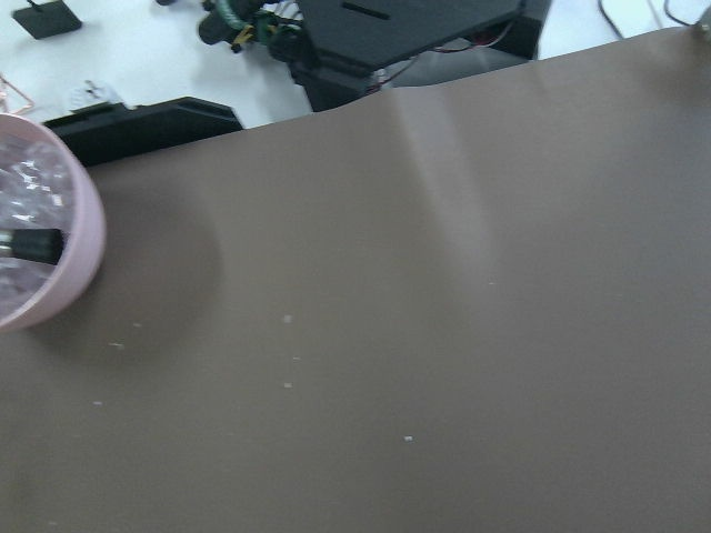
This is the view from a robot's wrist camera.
What distance is point x=91, y=452 from the camera at? Measure in centimeters. A rough figure will do.
=> approx. 48 cm
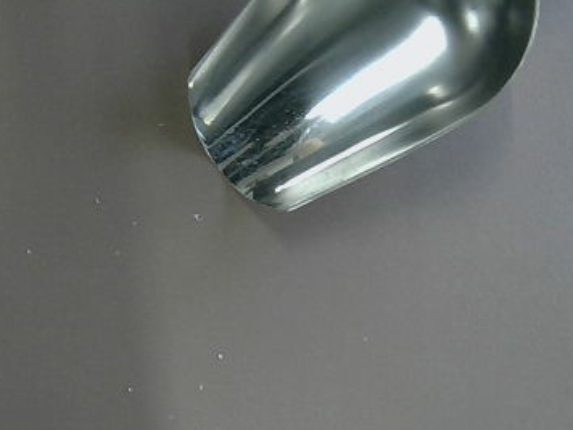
What distance is point x=482, y=401 from the camera at? Measure in centimeters. A rough figure will do.
=> approx. 33 cm
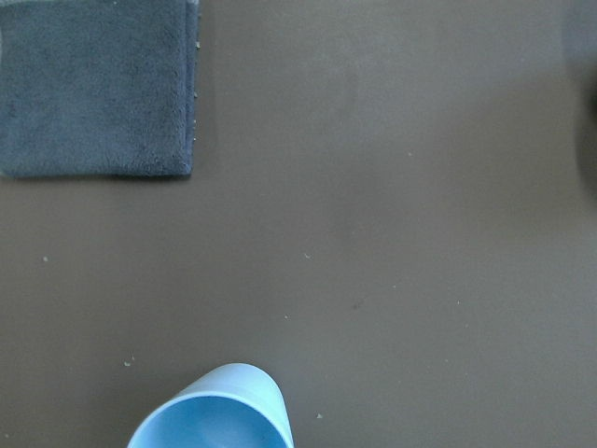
What distance is point x=26, y=128 from the camera at? Measure in centimeters. A rough figure will do.
=> approx. 27 cm
